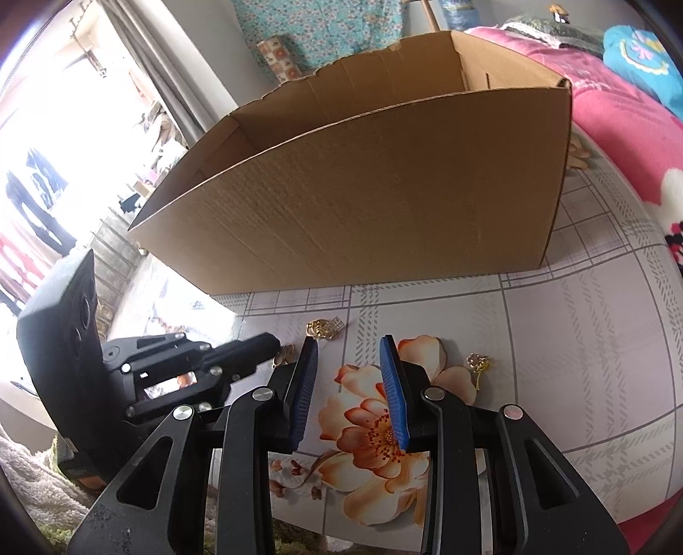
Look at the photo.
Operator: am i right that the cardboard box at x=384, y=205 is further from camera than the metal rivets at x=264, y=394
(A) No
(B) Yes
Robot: (B) Yes
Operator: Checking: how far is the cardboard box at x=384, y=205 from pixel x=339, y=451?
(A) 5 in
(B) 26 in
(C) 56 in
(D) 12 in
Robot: (A) 5 in
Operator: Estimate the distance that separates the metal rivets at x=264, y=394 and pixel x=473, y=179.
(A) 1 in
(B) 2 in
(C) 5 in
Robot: (C) 5 in
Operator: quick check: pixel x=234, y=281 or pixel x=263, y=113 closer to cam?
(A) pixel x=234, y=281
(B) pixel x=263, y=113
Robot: (A) pixel x=234, y=281
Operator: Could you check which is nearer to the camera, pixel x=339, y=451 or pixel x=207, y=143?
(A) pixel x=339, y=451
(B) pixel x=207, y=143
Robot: (A) pixel x=339, y=451
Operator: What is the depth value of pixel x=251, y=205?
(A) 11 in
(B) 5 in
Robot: (B) 5 in
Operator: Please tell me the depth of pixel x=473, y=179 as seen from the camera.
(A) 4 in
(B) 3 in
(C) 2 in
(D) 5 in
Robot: (A) 4 in
